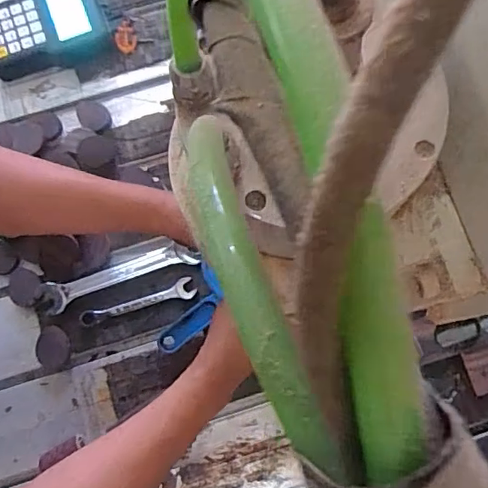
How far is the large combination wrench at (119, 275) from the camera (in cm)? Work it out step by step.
Edge pixels: (41, 301), (197, 254)
True span across the line of sight ~ 18.4 cm
Span in pixels = sqrt((197 - 41)**2 + (301 - 254)**2) = 163 px
Focal length ~ 520 px
Depth = focal length * true span / span in pixels = 520 * 18.4 / 163 = 58.7 cm
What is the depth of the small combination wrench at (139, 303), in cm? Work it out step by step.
Edge pixels: (83, 326), (197, 288)
True span across the line of sight ~ 13.5 cm
Span in pixels = sqrt((197 - 83)**2 + (326 - 288)**2) = 120 px
Depth = focal length * true span / span in pixels = 520 * 13.5 / 120 = 58.5 cm
